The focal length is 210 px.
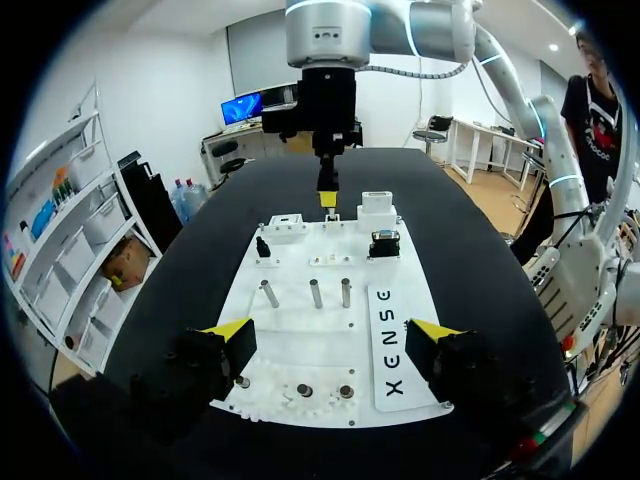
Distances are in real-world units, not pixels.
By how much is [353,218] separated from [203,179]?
268.5 centimetres

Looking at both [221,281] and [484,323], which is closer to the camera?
[484,323]

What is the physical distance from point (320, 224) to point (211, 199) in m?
0.373

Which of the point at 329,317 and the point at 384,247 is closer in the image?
the point at 329,317

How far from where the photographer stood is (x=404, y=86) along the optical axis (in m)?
2.202

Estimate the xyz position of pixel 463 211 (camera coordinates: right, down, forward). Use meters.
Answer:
(0.269, -0.066, 0.360)

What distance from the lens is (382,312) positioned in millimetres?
212

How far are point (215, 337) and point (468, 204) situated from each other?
1.576 ft

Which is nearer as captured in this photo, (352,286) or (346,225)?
(352,286)

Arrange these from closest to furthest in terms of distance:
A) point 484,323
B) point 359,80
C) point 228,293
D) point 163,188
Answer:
point 484,323 < point 228,293 < point 163,188 < point 359,80

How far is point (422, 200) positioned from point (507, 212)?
2156 mm

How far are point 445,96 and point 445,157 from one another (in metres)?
0.907

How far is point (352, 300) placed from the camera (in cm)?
22.8

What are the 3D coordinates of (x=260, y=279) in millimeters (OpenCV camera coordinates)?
(-92, 47, 268)

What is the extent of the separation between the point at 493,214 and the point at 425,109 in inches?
70.65

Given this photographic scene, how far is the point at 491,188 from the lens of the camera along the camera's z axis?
6.891 ft

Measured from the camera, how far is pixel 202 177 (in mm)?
2274

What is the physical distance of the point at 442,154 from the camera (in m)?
2.505

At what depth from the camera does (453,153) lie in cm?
237.7

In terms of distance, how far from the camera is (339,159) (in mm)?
650

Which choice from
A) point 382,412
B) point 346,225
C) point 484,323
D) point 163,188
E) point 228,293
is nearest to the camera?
point 382,412

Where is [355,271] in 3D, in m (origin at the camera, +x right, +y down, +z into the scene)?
(0.032, 0.034, 0.264)

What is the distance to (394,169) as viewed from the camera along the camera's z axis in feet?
1.798
